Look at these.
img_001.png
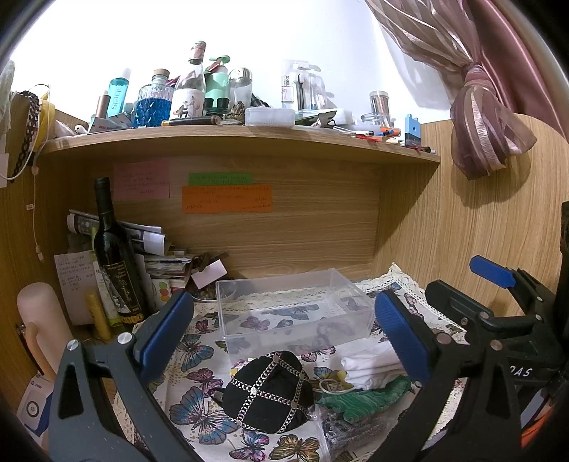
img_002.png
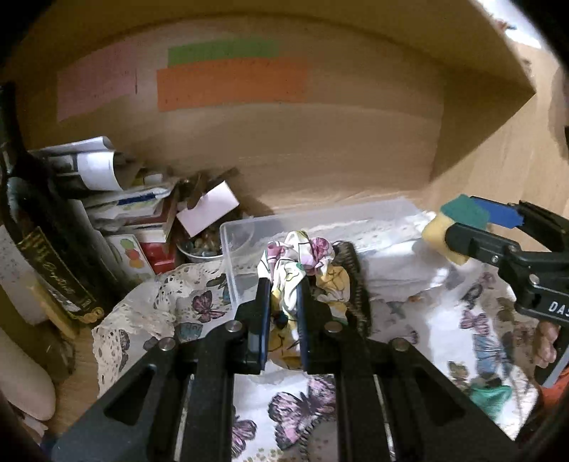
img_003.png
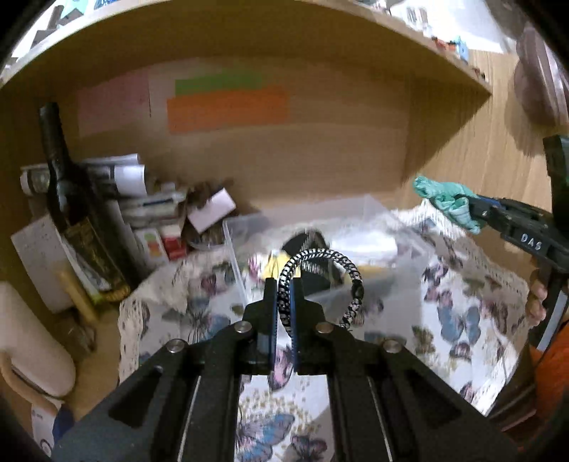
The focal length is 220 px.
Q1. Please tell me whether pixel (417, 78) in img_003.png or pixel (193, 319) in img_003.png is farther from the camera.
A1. pixel (417, 78) in img_003.png

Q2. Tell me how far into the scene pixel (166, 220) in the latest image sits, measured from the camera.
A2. 26.1 cm

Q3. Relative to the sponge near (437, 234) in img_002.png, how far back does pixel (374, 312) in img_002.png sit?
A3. 10.0 cm

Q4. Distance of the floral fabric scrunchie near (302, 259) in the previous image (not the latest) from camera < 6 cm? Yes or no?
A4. no

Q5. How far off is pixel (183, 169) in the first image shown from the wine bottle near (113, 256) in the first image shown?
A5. 24.8 cm

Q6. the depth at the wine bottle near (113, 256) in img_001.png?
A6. 25.7 cm

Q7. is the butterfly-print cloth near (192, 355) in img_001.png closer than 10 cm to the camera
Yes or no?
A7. no

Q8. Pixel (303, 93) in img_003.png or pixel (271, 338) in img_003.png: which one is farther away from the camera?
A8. pixel (303, 93) in img_003.png

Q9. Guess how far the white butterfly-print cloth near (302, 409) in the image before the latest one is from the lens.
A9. 13.9 cm

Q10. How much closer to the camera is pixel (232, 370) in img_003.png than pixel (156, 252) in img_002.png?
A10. 15.7 cm

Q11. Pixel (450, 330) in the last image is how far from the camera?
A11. 21.2 cm

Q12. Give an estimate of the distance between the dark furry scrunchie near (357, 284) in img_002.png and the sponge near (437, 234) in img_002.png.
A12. 9.5 cm

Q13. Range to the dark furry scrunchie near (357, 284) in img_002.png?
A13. 19.4 cm

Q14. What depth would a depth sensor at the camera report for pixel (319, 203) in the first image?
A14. 54.3 cm

